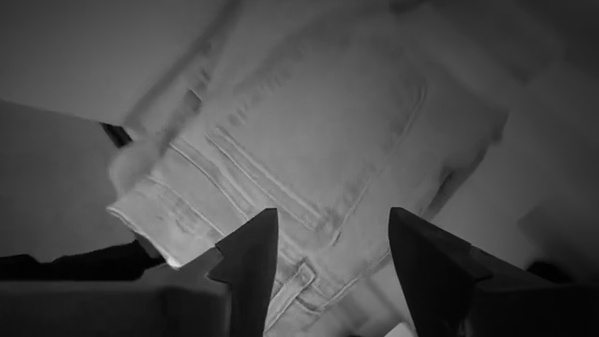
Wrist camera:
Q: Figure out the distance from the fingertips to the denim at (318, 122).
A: 187 millimeters
